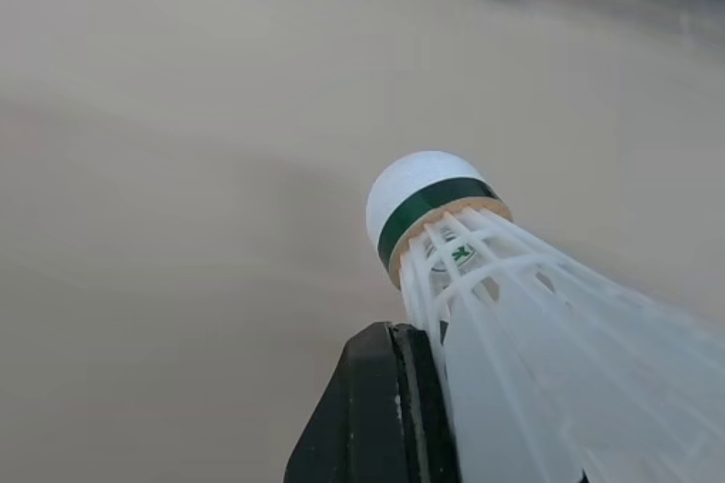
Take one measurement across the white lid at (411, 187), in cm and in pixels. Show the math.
Physical size ≈ 2.2 cm
Edge pixels: (366, 216), (459, 157)
Size in the image = sqrt((459 - 366)^2 + (216 - 157)^2) = 110 px
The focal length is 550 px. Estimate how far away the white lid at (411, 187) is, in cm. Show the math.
Distance = focal length * physical size / size in the image = 550 * 2.2 / 110 = 11.0 cm
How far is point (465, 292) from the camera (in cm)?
8.2
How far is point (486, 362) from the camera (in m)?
0.071
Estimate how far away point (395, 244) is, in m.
0.102
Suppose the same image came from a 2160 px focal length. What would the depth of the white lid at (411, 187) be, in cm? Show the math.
Distance = focal length * physical size / size in the image = 2160 * 2.2 / 110 = 43.2 cm
